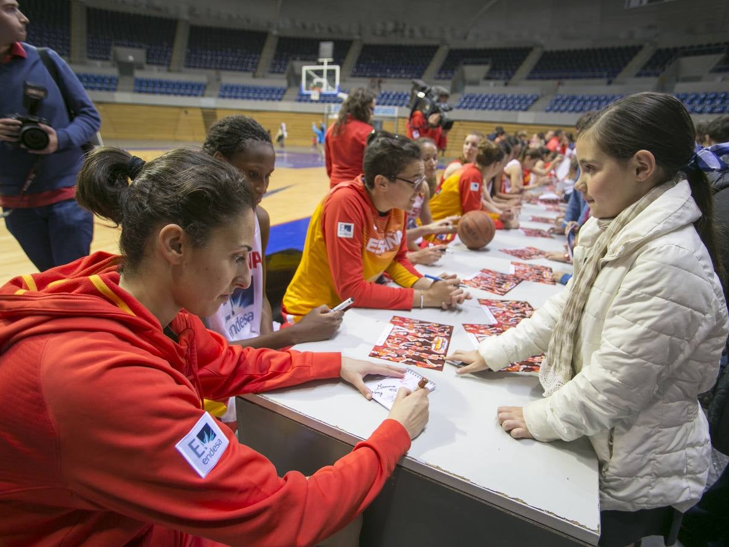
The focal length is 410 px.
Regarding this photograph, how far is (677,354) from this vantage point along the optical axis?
38.7 inches

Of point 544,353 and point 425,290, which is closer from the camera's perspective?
point 544,353

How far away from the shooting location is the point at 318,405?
50.4 inches

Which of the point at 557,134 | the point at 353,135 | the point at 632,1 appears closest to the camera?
the point at 353,135

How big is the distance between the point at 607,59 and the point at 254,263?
73.9 ft

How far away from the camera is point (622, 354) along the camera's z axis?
994 mm

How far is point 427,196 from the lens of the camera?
3946 millimetres

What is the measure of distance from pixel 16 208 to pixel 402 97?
21.7 metres

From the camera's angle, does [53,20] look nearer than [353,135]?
No

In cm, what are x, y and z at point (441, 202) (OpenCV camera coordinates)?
(78, -72, 416)

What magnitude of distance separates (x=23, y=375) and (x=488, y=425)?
109 centimetres

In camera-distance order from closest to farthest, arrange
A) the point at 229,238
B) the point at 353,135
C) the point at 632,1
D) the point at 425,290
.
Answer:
the point at 229,238 < the point at 425,290 < the point at 353,135 < the point at 632,1

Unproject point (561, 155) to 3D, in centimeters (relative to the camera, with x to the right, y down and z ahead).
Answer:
(435, -260, 901)

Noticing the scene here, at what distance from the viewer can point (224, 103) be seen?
2214 cm

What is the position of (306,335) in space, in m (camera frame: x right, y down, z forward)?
(-0.23, 0.25, 1.66)

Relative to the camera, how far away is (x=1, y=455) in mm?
705

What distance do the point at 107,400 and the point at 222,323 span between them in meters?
1.14

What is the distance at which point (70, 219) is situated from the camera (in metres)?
2.16

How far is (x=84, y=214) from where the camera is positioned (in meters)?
2.22

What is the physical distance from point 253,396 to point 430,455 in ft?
1.99

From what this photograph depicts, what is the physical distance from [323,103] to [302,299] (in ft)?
71.2

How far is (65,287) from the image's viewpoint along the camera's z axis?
2.74 feet

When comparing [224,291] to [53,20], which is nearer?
[224,291]
